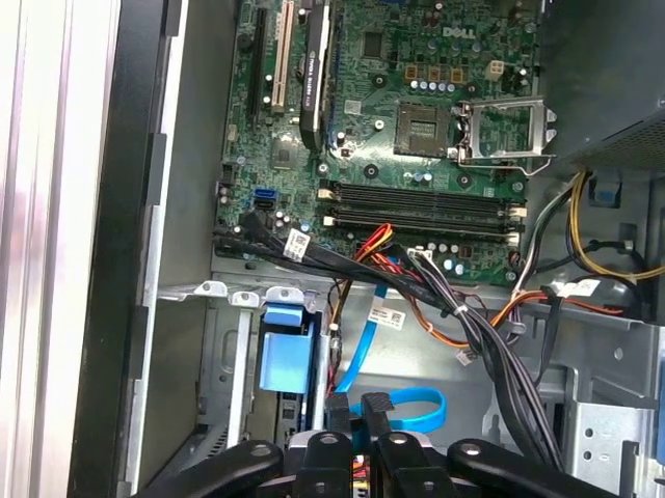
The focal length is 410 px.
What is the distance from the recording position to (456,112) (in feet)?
1.091

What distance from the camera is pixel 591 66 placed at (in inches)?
10.52

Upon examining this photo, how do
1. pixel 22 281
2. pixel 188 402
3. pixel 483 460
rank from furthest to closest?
1. pixel 22 281
2. pixel 188 402
3. pixel 483 460

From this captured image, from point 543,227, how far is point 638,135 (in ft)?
0.333

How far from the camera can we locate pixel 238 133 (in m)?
0.333

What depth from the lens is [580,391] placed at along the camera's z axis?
23.5 cm

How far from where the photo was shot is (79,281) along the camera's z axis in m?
0.352

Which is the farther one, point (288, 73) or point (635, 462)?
point (288, 73)

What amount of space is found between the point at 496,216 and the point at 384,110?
4.82 inches

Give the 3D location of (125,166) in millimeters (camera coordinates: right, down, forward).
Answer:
(-88, -37, 175)

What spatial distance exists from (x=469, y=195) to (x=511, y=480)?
0.256m

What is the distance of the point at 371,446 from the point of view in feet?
0.398

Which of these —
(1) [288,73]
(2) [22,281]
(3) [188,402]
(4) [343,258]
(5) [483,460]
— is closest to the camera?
(5) [483,460]

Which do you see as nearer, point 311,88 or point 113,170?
point 113,170

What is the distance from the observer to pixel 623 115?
9.11 inches

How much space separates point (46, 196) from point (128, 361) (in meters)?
0.257

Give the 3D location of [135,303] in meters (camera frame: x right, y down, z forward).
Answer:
(-0.084, 0.022, 0.178)

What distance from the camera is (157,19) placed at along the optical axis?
6.96 inches

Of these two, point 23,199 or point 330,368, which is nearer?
point 330,368

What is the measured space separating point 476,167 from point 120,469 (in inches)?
12.07

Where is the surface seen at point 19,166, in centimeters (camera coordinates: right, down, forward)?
(-27.1, -7.6, 35.5)

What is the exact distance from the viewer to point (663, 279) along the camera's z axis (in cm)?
31.2

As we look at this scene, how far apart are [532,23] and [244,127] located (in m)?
0.251
